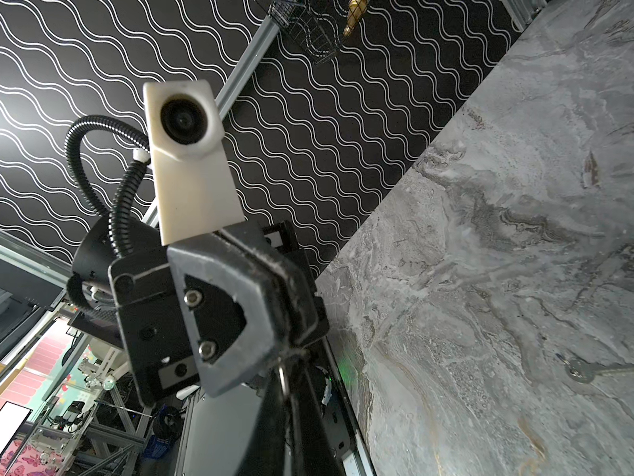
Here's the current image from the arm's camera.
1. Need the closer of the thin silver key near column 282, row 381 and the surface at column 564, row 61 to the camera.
The thin silver key near column 282, row 381.
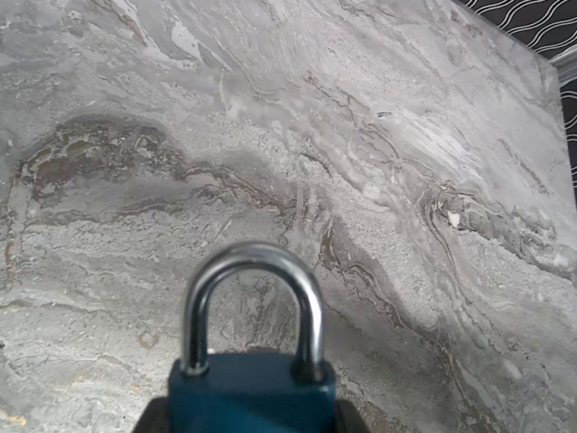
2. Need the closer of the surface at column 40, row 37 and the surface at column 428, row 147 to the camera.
The surface at column 40, row 37.
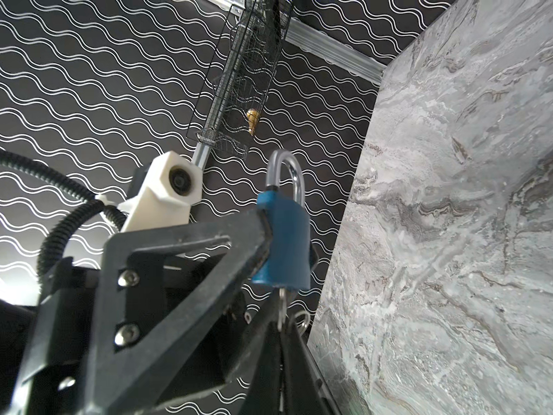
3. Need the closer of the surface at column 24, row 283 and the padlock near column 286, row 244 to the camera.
The padlock near column 286, row 244.
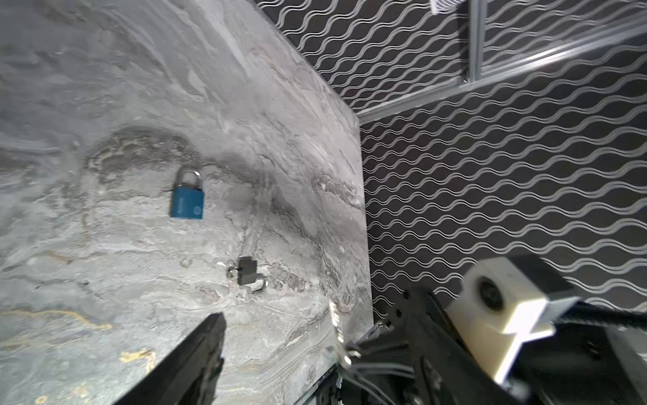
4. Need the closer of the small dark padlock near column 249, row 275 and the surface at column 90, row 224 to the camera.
The surface at column 90, row 224.
